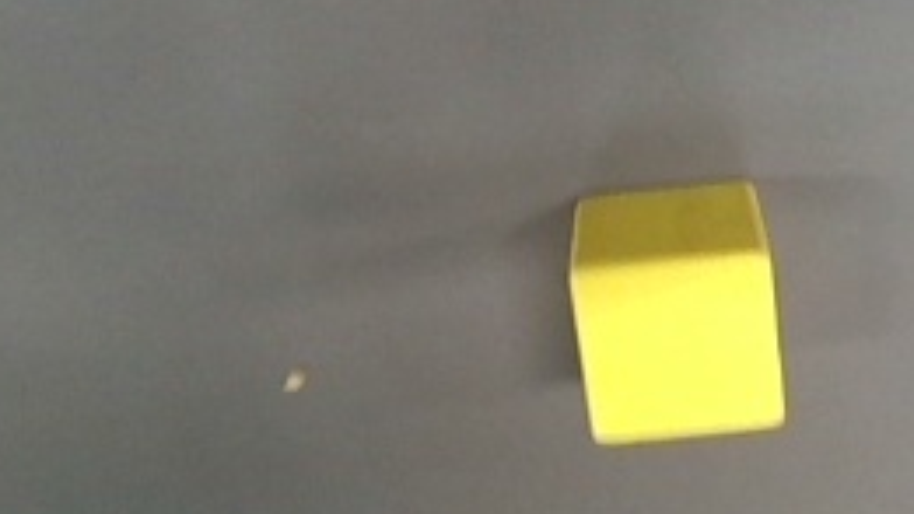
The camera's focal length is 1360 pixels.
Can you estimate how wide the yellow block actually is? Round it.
For the yellow block, the width is 2 inches.
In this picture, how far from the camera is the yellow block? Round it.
The estimated depth of the yellow block from the camera is 13 inches.
